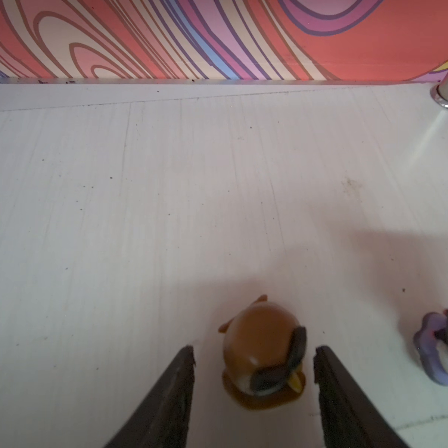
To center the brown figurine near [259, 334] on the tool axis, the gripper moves 0.2 cm right and 2.6 cm up.
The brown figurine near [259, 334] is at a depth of 7.4 cm.
